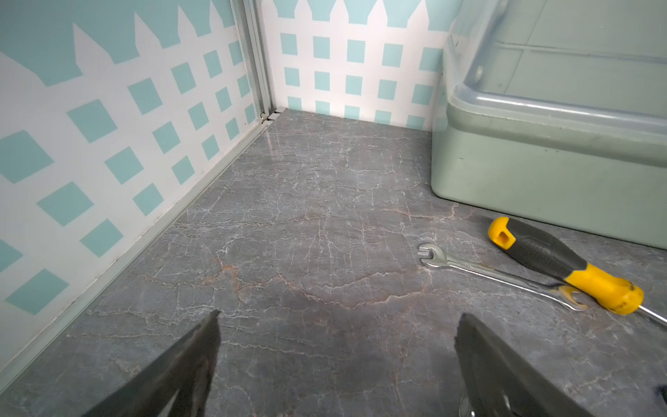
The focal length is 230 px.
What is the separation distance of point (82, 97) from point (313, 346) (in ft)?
0.996

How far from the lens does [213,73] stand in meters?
0.366

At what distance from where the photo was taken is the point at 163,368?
7.0cm

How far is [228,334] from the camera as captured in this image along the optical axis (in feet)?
0.575

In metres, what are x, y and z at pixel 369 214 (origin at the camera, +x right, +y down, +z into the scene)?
(0.036, 0.013, 0.256)

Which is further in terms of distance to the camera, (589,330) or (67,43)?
(67,43)

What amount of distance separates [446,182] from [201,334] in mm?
241

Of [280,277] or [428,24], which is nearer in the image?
[280,277]

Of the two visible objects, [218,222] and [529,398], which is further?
[218,222]

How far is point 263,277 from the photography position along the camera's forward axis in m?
0.206

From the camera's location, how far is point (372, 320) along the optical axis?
0.182 meters

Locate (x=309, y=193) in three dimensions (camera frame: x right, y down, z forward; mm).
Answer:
(-32, -10, 279)

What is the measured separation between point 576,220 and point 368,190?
0.208m

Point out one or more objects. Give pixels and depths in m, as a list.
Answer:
- wrench [487,272]: 0.207 m

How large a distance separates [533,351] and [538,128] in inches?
6.09

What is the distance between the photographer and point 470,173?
228 millimetres

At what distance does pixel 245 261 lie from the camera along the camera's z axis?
217mm

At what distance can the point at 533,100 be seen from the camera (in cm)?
16.9
